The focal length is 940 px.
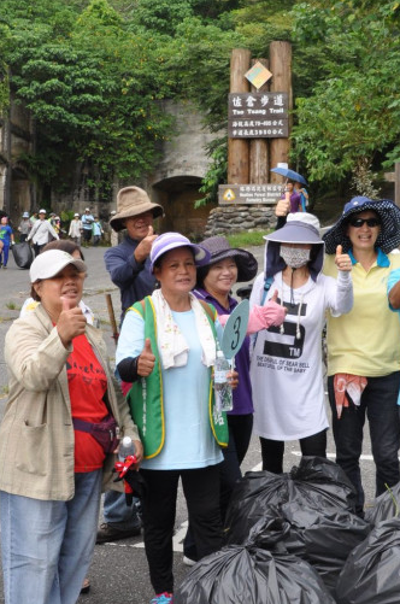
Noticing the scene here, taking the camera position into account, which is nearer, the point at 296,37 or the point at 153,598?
the point at 153,598

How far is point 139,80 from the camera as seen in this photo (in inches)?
1228

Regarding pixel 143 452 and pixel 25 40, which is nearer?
pixel 143 452

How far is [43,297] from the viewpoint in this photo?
10.8ft

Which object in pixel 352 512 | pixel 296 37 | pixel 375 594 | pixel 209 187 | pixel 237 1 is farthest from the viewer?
pixel 237 1

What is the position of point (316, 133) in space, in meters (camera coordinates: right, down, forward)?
(2.18, -3.16, 17.47)

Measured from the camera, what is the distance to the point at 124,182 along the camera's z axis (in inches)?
1265

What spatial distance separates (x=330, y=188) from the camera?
2503 centimetres

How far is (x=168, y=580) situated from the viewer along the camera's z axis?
12.1ft

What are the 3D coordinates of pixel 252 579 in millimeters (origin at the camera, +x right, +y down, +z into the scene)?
(164, 855, 2983)

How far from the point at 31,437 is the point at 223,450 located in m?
0.98

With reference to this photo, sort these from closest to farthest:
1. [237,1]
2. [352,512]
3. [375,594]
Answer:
[375,594], [352,512], [237,1]

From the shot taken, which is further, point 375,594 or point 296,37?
point 296,37

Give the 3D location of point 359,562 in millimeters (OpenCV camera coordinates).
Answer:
(538, 872, 3223)

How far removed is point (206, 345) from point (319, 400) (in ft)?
2.44

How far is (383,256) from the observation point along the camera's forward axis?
4.37m

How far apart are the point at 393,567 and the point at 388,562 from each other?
26mm

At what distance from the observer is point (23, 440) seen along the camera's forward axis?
3.22 metres

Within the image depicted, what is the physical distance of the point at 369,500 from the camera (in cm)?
514

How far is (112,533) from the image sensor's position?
472 centimetres

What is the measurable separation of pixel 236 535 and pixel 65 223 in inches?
1153

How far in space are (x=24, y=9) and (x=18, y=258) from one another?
16.7 m

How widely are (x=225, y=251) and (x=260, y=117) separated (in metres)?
12.5
